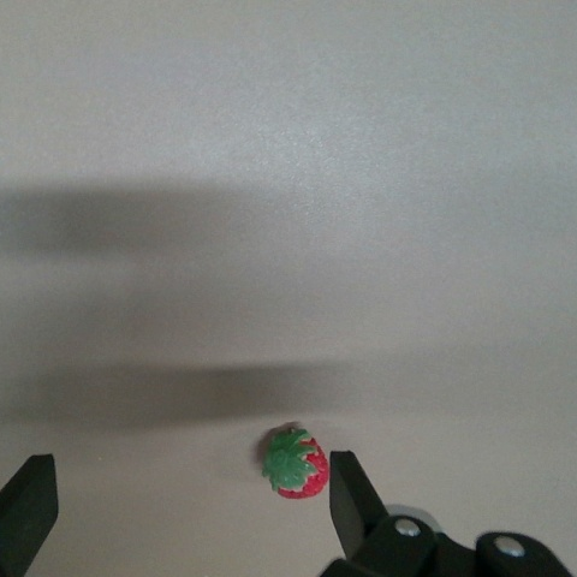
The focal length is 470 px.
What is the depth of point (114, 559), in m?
0.247
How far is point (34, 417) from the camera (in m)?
0.228
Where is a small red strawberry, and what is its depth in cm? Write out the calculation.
Position in the image: (295, 459)
Endpoints: (295, 429), (295, 498)
Span in pixels = 498 − 429 = 69 px
Real span ≈ 3.1 cm
Distance from the camera = focal length × real span ÷ span in pixels = 470 × 3.1 ÷ 69 = 21.1 cm
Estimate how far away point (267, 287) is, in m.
0.219
